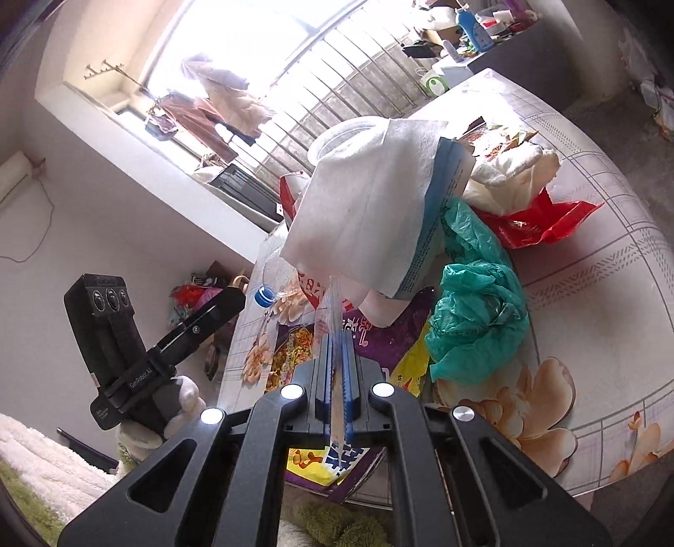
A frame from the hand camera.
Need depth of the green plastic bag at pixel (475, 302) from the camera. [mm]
119
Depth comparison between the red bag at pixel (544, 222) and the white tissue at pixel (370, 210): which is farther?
white tissue
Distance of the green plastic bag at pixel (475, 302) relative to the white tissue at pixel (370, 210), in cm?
10.8
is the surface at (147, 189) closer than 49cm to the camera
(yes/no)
No
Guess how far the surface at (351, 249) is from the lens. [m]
0.204
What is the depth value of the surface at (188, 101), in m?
1.502
